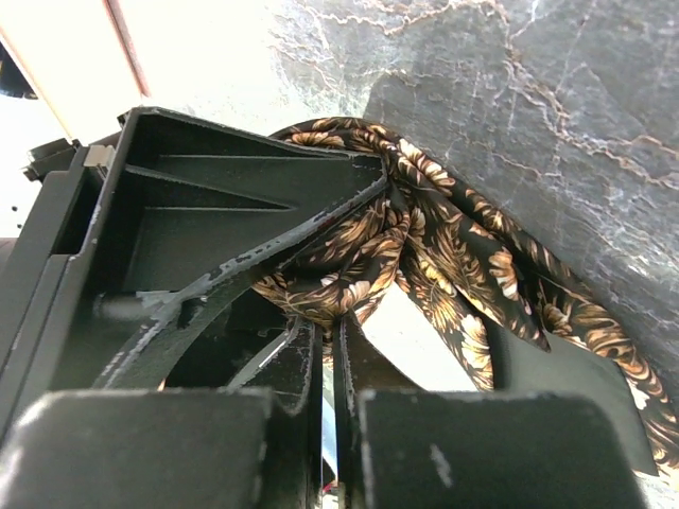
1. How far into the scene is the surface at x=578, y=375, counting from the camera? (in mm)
approx. 117 mm
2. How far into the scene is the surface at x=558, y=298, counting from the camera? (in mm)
approx. 108 mm
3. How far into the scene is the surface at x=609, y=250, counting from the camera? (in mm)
approx. 95 mm
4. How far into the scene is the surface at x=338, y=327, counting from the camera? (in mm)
approx. 118 mm
